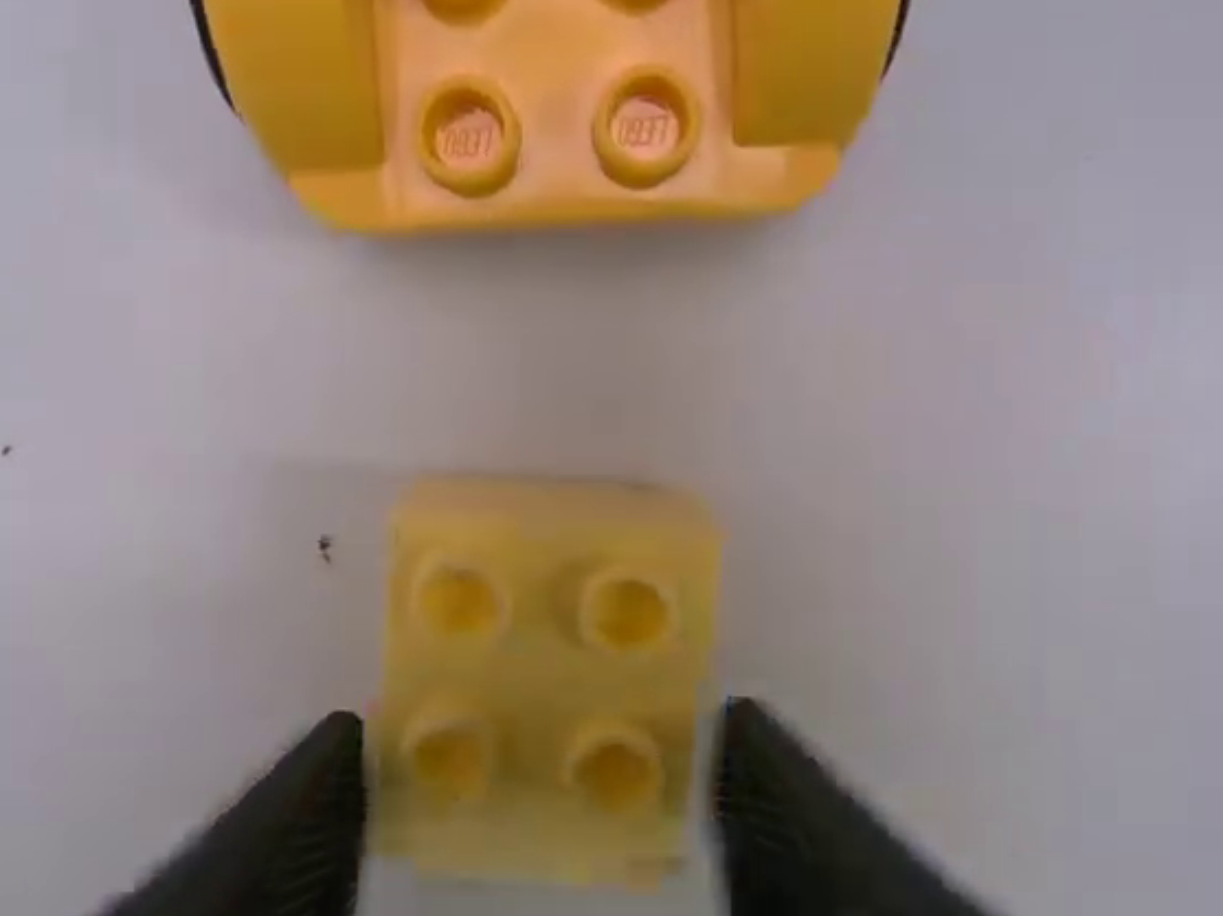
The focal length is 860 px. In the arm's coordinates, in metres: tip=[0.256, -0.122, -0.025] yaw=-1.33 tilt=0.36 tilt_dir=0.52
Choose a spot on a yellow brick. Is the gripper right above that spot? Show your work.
Yellow brick: at (554, 677)
Going straight down, the gripper lands at: (543, 754)
Error right in the image ≈ 0.002 m
Error up in the image ≈ 0.013 m
Image right, in the arm's axes = (cos(yaw), sin(yaw)) = (cos(-1.33), sin(-1.33)) = (0.238, -0.971)
Image up, in the arm's axes = (-sin(yaw), cos(yaw)) = (0.971, 0.238)
Move = error right × image right + error up × image up = 0.002 × (0.238, -0.971) + 0.013 × (0.971, 0.238) = (0.013, 0.001) m
New position = tip + move = (0.256, -0.122) + (0.013, 0.001) = (0.269, -0.121) m
Distance to move = √(0.013² + 0.001²) = 0.013 m
Lined up (within 0.02 m)? 0.013 < 0.02, so yes
